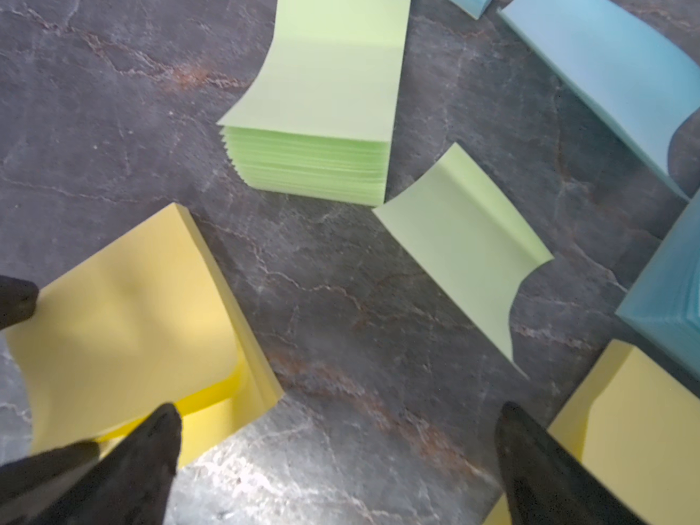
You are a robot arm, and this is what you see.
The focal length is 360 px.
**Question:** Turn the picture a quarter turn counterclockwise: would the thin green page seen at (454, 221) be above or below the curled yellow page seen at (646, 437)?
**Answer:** below

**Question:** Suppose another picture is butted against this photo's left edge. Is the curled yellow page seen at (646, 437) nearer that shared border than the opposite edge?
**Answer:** no

